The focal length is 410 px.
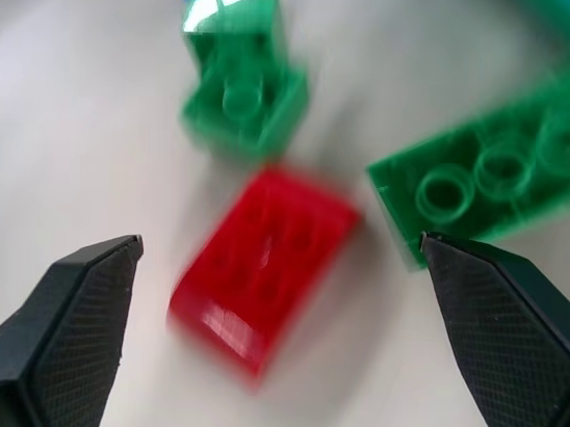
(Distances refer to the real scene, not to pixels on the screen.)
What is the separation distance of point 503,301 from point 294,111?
98 mm

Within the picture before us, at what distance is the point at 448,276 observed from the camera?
0.09m

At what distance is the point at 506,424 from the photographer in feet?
0.23

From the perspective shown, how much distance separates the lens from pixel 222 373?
12.7 cm

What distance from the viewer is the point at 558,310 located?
6.5 cm

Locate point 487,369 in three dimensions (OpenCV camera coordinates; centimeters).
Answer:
(3.7, 2.8, 7.6)

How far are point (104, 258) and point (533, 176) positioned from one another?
97 mm

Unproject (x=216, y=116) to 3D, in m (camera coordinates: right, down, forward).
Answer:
(-0.022, -0.032, 0.134)

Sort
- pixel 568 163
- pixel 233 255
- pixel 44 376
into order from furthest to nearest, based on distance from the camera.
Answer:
pixel 233 255 → pixel 568 163 → pixel 44 376

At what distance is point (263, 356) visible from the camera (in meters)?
0.11

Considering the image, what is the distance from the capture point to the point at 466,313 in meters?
0.08

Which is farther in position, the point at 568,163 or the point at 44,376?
the point at 568,163

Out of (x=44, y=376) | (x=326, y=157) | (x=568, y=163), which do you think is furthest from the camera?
(x=326, y=157)

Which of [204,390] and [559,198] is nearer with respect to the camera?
[559,198]

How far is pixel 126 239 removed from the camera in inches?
3.64

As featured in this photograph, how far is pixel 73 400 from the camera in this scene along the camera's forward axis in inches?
2.50

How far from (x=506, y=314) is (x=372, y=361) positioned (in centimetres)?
5.8

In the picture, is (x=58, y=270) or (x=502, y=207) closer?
(x=58, y=270)

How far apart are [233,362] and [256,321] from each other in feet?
0.04

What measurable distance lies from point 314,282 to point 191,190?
65 millimetres

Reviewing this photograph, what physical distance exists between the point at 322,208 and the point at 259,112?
39 mm

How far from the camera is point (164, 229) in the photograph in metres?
0.15

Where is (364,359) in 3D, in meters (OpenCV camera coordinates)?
(0.023, 0.043, 0.122)
